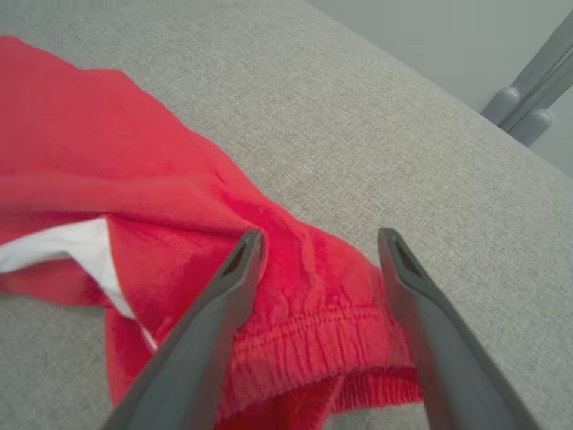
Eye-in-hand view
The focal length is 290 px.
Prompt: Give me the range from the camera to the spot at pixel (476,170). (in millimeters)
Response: 209 millimeters

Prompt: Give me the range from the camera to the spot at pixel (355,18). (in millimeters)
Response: 616 millimeters

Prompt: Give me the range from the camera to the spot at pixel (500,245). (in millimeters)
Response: 178 millimeters

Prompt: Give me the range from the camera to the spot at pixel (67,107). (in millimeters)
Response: 148 millimeters

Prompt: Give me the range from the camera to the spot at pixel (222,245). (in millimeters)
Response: 119 millimeters

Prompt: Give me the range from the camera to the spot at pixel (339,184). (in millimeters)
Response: 187 millimeters

